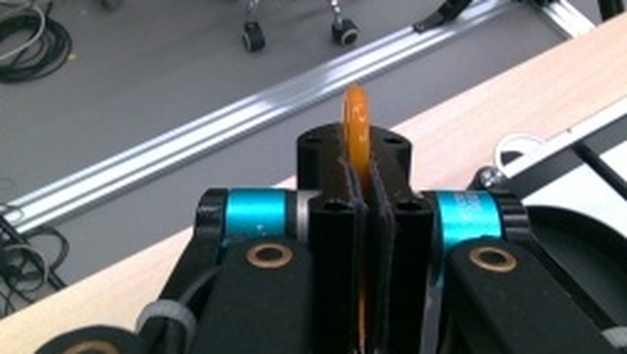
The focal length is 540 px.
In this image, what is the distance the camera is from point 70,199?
109.6cm

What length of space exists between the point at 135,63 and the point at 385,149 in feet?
4.27

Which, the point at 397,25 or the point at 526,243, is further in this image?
the point at 397,25

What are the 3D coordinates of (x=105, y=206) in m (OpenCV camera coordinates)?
(-0.430, 0.061, 1.101)

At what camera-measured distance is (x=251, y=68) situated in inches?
51.01

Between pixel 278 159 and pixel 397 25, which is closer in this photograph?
pixel 278 159

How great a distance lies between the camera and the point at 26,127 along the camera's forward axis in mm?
1189

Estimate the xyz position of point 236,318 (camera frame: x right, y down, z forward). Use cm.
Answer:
(-0.9, 1.6, 6.1)

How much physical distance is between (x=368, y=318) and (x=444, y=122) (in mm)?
389

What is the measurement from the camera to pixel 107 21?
1.36 meters

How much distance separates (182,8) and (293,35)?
31.1 cm

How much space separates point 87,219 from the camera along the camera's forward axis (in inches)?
42.80

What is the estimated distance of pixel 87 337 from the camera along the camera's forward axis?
5.8cm

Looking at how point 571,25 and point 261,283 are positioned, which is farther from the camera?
point 571,25

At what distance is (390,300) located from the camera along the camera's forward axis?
84 millimetres

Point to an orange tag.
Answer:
(358, 117)

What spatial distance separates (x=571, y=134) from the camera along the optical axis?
195 mm

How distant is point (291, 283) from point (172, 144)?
1.15 meters
